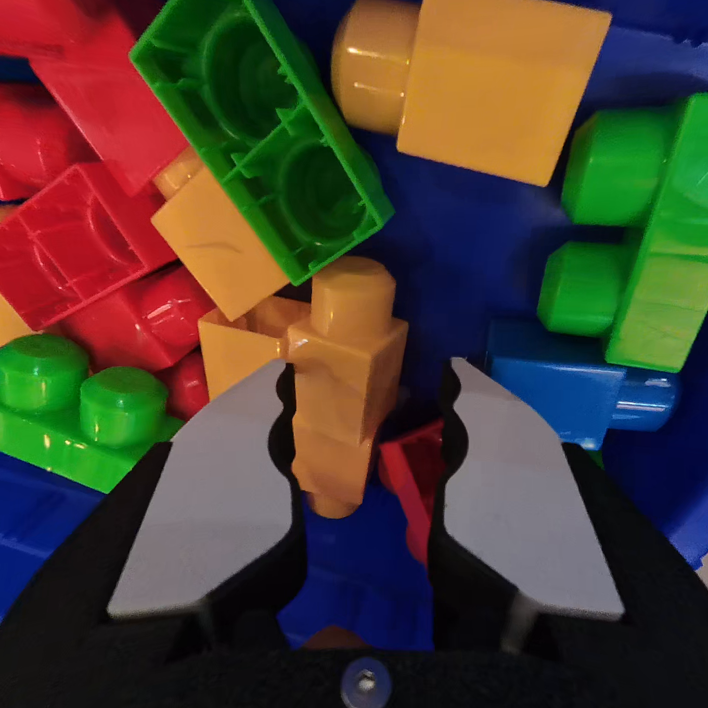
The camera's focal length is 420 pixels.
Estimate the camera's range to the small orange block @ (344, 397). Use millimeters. Approximately 138 millimeters
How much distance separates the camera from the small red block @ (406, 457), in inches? Approximately 5.7 inches
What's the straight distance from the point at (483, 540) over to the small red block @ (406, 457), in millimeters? Approximately 80 millimeters
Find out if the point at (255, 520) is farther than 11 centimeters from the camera No
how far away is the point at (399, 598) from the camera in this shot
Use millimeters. Approximately 162 millimeters
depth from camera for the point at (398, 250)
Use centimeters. Approximately 15.0 centimeters
